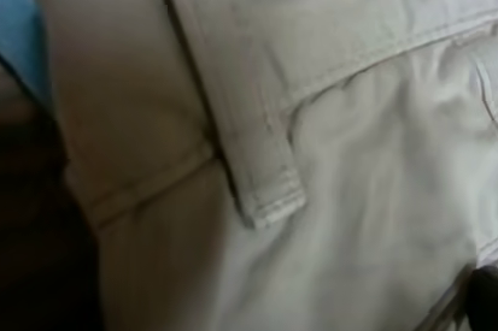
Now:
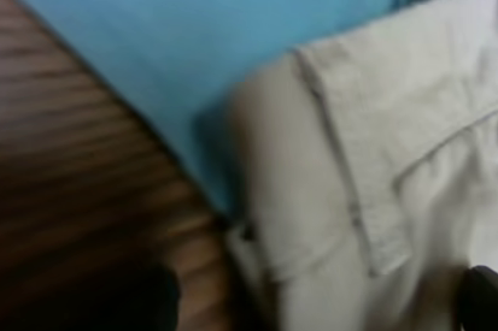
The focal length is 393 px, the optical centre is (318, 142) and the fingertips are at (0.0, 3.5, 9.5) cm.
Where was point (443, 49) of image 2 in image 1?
out of view
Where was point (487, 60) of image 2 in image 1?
out of view
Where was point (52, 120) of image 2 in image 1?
out of view
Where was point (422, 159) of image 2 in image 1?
[335, 85]
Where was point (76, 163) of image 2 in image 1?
out of view
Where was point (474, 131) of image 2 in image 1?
[409, 59]
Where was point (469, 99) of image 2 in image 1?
[409, 19]
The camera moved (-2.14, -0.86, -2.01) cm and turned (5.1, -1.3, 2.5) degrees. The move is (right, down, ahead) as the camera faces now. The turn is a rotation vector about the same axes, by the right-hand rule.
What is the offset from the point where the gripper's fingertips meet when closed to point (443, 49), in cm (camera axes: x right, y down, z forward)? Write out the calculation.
Match in image 1: out of view, so can't triangulate
Estimated depth ≈ 10.4 cm
Right of the camera = (x − centre x) × depth ÷ focal length = (443 − 318) × 10.4 ÷ 393 = 3.3 cm
Down from the camera = (y − centre y) × depth ÷ focal length = (49 − 142) × 10.4 ÷ 393 = -2.5 cm
From the fingertips = (right, down, depth) − fingertips = (3.3, -2.5, 10.4) − (0.0, 3.5, 9.5) = (3.3, -6.0, 0.9) cm
Is that point where the fingertips would close? no
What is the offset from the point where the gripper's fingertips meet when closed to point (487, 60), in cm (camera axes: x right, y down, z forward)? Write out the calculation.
Match in image 1: out of view, so can't triangulate
Estimated depth ≈ 11.2 cm
Right of the camera = (x − centre x) × depth ÷ focal length = (487 − 318) × 11.2 ÷ 393 = 4.8 cm
Down from the camera = (y − centre y) × depth ÷ focal length = (60 − 142) × 11.2 ÷ 393 = -2.3 cm
From the fingertips = (right, down, depth) − fingertips = (4.8, -2.3, 11.2) − (0.0, 3.5, 9.5) = (4.8, -5.8, 1.7) cm
Is that point where the fingertips would close? no
